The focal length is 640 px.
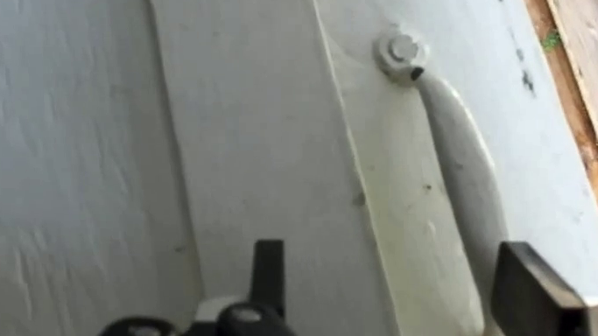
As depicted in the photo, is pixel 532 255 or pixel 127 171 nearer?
pixel 532 255

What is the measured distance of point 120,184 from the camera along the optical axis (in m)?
0.185

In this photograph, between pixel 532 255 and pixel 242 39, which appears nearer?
pixel 532 255

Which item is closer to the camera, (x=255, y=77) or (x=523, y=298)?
(x=523, y=298)

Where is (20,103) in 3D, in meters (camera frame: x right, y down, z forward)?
(-0.083, -0.019, 0.190)

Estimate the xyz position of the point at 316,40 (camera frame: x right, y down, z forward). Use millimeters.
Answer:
(5, -38, 195)

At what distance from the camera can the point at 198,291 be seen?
0.577 feet

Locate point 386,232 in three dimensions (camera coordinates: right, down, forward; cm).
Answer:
(2.5, 1.9, 18.1)

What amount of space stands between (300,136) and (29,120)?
8.0cm

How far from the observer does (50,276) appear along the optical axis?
0.176 m

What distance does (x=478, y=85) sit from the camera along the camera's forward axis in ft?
0.660

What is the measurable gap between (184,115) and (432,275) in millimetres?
84

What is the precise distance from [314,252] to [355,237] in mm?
12

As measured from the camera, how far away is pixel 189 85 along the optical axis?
19.1 cm

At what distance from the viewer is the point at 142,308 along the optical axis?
0.571 feet

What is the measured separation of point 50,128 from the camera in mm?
189

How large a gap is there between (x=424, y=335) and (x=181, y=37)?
4.40 inches

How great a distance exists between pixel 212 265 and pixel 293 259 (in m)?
0.023

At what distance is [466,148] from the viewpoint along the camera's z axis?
0.183 meters

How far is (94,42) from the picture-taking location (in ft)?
0.648
